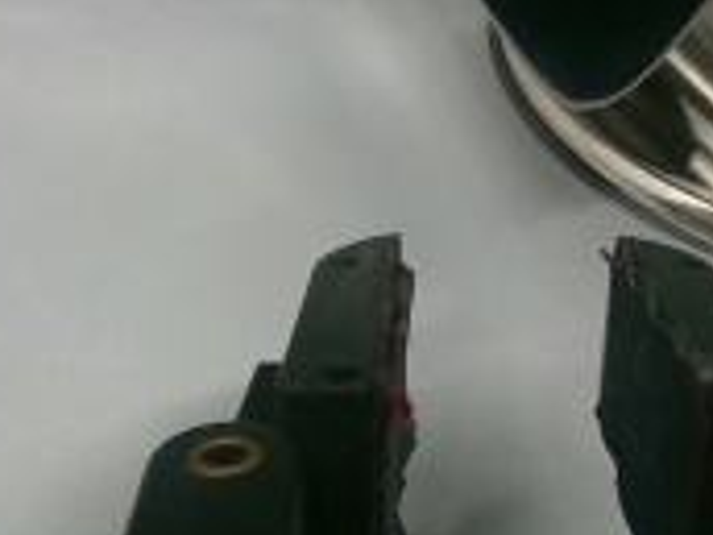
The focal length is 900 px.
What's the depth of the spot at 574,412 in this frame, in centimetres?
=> approximately 13.4 cm
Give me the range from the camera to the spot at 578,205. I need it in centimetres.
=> approximately 16.2 cm
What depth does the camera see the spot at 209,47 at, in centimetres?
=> approximately 19.4 cm
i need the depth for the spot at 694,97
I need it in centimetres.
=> approximately 17.0 cm
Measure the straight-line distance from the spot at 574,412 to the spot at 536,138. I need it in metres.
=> approximately 0.062 m
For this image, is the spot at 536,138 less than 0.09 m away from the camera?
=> no
